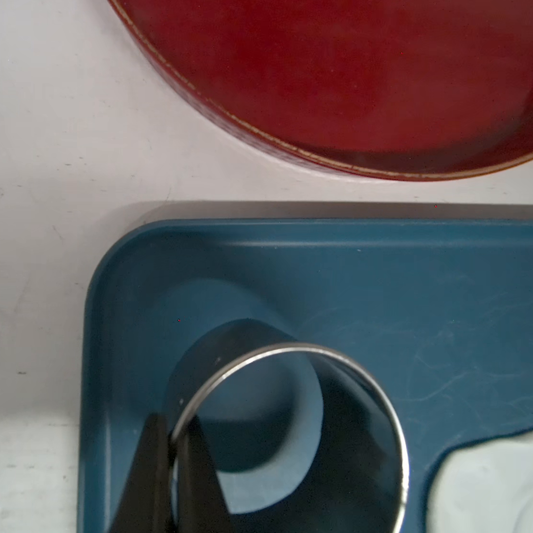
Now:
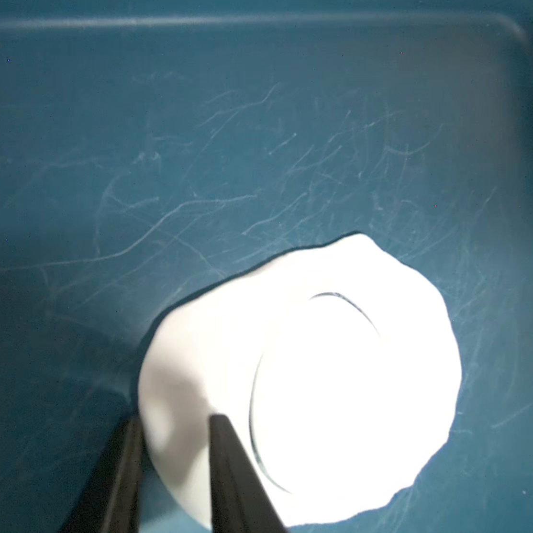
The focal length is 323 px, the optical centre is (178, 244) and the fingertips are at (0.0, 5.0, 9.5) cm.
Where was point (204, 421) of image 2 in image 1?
out of view
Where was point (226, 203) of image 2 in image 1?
[498, 377]
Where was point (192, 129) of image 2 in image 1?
[476, 318]
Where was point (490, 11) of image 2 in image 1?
out of view
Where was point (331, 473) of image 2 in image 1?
out of view
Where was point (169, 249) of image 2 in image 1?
[454, 403]
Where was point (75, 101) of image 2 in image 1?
[402, 292]
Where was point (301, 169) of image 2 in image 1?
out of view
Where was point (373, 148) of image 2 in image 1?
out of view
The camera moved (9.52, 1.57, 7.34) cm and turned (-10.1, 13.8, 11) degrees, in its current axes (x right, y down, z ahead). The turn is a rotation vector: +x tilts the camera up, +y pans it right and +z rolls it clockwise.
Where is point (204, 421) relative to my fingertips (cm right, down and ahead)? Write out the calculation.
Match in image 1: out of view, so can't triangulate
Depth ≈ 10.5 cm
Right of the camera ≈ 0.8 cm
Down from the camera ≈ 5.4 cm
Offset = (right, down, depth) − fingertips = (0.8, 5.4, 10.5) − (0.0, 5.0, 9.5) = (0.8, 0.4, 1.0) cm
Between the fingers? maybe
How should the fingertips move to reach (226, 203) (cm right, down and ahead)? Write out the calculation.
Match in image 1: (498, 377)
Lens distortion: small
With the camera's turn undone = (498, 377) rotated by (10.1, -13.8, -11) degrees = (374, 255)
Disparity in x = 374 − 226 = 148 px
Pixels from centre = 374 − 178 = 196 px
Depth = (focal length × move right − pixels from centre × move ahead) ÷ disparity = (323 × 9.52 − 196 × 7.34) ÷ 148 = (3074.96 − 1438.64) ÷ 148 = 1636.32 ÷ 148 = 11.1 cm
Right of the camera = (x − centre x) × depth ÷ focal length = (226 − 178) × 11.1 ÷ 323 = 1.6 cm
Down from the camera = (y − centre y) × depth ÷ focal length = (203 − 244) × 11.1 ÷ 323 = -1.4 cm
Offset = (right, down, depth) − fingertips = (1.6, -1.4, 11.1) − (0.0, 5.0, 9.5) = (1.6, -6.4, 1.6) cm
Between the fingers? no
